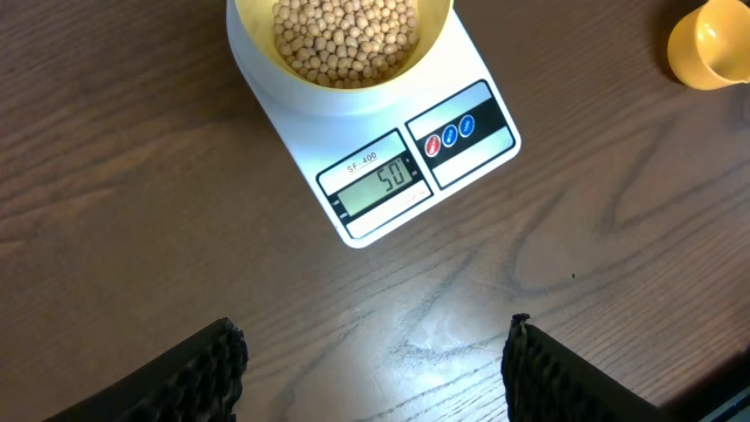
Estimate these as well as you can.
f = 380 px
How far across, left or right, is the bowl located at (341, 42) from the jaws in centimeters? left 2.2 centimeters
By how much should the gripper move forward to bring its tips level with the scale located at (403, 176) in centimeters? approximately 18.4 centimeters
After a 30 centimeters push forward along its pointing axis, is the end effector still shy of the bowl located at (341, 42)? nope
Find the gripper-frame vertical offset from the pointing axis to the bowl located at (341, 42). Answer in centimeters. up 6.3 centimeters
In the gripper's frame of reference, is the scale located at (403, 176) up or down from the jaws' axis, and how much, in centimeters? down 2.5 centimeters
